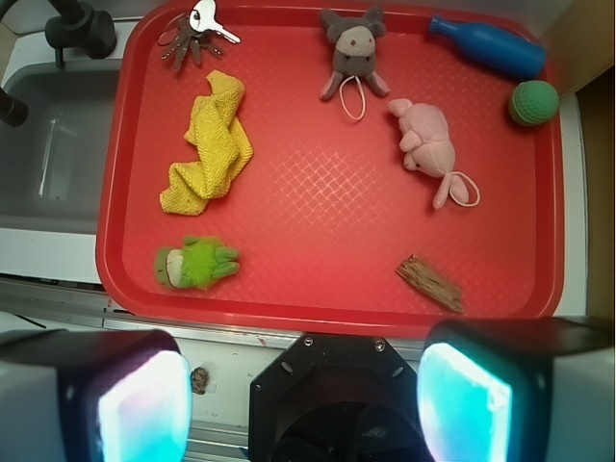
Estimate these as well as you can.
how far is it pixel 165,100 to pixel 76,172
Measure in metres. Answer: 0.121 meters.
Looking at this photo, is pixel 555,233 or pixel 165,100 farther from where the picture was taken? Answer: Pixel 165,100.
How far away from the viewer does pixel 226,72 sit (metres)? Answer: 0.311 meters.
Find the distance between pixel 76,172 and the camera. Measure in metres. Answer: 0.321 meters.
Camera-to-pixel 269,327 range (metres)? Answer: 0.274 meters.
